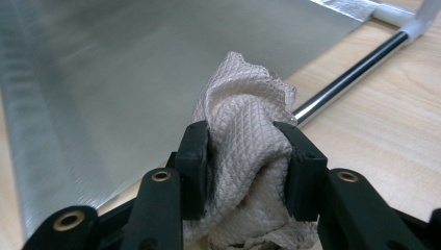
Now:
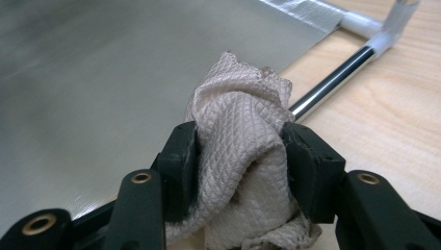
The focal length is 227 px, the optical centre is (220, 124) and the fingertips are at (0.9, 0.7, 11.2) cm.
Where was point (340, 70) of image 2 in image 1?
[373, 55]
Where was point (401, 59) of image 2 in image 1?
[433, 46]
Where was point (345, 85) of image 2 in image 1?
[380, 67]
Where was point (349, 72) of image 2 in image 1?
[382, 56]
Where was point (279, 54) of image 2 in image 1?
[316, 40]
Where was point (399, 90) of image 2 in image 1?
[432, 71]
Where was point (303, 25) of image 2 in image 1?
[337, 15]
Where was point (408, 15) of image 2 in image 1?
[440, 3]
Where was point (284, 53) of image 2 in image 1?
[321, 39]
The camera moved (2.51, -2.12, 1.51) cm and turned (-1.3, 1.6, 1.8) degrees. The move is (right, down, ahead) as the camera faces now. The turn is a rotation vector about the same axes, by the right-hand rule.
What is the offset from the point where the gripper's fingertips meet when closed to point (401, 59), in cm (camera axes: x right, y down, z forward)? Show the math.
In image 1: (433, 46)
Lens distortion: small
With the camera's turn undone = (433, 46) rotated by (1.3, -1.6, -1.8) degrees = (421, 36)
Parallax in y = 36 − 59 = -23 px
Pixels from centre = 36 − 124 = -88 px
Depth = (focal length × move down − pixels from centre × move ahead) ÷ parallax = (227 × (-2.12) − (-88) × 1.51) ÷ (-23) = (-481.24 − (-132.88)) ÷ (-23) = -348.36 ÷ (-23) = 15.1 cm
Right of the camera ≈ 12.2 cm
Down from the camera ≈ -4.4 cm
Offset = (right, down, depth) − fingertips = (12.2, -4.4, 15.1) − (0.9, 0.7, 11.2) = (11.3, -5.1, 3.9) cm
If I closed now, would that point be between the fingertips? no
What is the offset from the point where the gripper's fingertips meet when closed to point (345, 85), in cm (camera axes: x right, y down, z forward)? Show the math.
In image 1: (380, 67)
Lens distortion: small
With the camera's turn undone = (380, 67) rotated by (1.3, -1.6, -1.8) degrees = (370, 58)
Parallax in y = 58 − 85 = -27 px
Pixels from centre = 58 − 124 = -66 px
Depth = (focal length × move down − pixels from centre × move ahead) ÷ parallax = (227 × (-2.12) − (-66) × 1.51) ÷ (-27) = (-481.24 − (-99.66)) ÷ (-27) = -381.58 ÷ (-27) = 14.1 cm
Right of the camera = (x − centre x) × depth ÷ focal length = (345 − 220) × 14.1 ÷ 227 = 7.8 cm
Down from the camera = (y − centre y) × depth ÷ focal length = (85 − 124) × 14.1 ÷ 227 = -2.4 cm
Offset = (right, down, depth) − fingertips = (7.8, -2.4, 14.1) − (0.9, 0.7, 11.2) = (6.9, -3.1, 2.9) cm
If I closed now, would that point be between the fingertips? no
